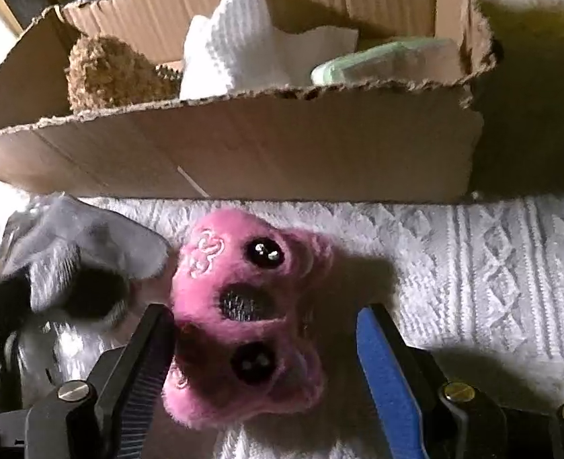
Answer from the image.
Operator: The surface at <550, 175> to the surface at <163, 249>, how far?
a. 17 cm
b. 8 cm
c. 23 cm
d. 12 cm
Robot: a
Operator: Where along the depth axis is the surface at <390, 455>, counting from the camera?
a. 32 cm
b. 19 cm
c. 11 cm
Robot: c
Operator: how far away is the surface at <177, 223> from the camera in this shot
a. 38 cm
b. 19 cm
Robot: b
Operator: Depth to the surface at <483, 406>, please.
a. 7 cm
b. 4 cm
c. 12 cm
Robot: a
Operator: Camera-to-surface at <550, 175> range?
a. 72 cm
b. 15 cm
c. 33 cm
d. 157 cm
Robot: b
Operator: Find the depth of the surface at <136, 140>.
a. 6 cm
b. 23 cm
c. 14 cm
d. 9 cm
Robot: c
Operator: What's the camera depth reading for the surface at <163, 249>?
a. 29 cm
b. 53 cm
c. 9 cm
d. 16 cm
Robot: d
Operator: Need depth of the surface at <26, 237> from the camera.
a. 16 cm
b. 33 cm
c. 8 cm
Robot: a
